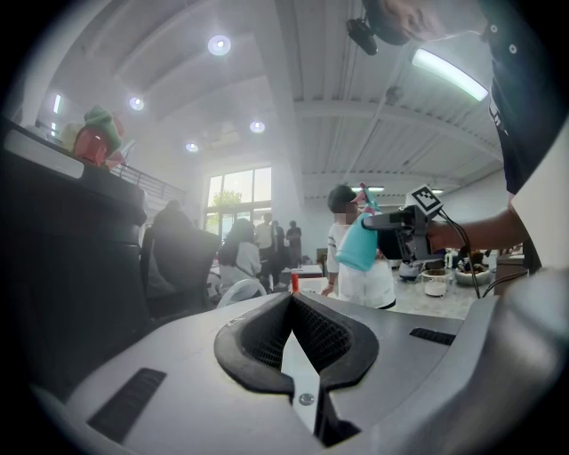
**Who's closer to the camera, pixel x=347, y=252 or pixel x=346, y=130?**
Pixel x=347, y=252

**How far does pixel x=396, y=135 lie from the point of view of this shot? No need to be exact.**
Roughly 1.7 meters

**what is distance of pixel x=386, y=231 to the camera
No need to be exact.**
Roughly 0.3 meters

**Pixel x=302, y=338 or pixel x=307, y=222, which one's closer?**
Pixel x=302, y=338

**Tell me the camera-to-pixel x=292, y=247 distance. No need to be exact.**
Roughly 3.8 meters

